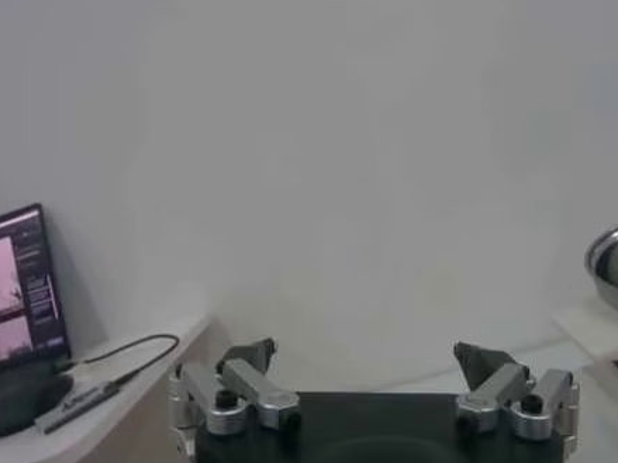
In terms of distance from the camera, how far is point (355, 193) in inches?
27.57

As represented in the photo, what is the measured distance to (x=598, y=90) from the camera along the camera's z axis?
2.022ft

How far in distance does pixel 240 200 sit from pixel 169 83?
20.7 centimetres

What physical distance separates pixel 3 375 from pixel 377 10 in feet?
2.577

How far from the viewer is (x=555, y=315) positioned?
0.367 metres

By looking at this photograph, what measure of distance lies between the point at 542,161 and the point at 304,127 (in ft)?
1.149

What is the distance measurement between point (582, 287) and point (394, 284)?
0.277 m

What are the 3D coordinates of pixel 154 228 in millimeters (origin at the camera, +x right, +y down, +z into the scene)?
(-247, -4, 770)

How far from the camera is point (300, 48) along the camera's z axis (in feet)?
2.254

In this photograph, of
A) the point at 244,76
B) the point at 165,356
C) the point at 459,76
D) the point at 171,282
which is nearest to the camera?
the point at 165,356

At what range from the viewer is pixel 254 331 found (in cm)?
76.1

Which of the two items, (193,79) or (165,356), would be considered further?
(193,79)

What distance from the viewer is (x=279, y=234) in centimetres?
73.1

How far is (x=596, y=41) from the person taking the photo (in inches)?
23.98

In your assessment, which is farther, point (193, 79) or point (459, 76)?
point (193, 79)

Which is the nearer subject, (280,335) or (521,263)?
(521,263)

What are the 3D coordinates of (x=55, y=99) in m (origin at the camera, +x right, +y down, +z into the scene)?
(-0.400, -0.209, 0.771)

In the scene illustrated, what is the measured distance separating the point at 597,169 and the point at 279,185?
465mm

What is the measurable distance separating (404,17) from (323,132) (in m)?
0.198

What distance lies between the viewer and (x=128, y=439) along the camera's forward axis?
839mm

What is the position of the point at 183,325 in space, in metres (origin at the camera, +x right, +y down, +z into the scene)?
(-0.190, 0.144, 0.725)

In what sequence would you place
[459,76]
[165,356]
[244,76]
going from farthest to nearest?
[244,76]
[459,76]
[165,356]

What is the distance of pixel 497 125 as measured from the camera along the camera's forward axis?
64.9cm
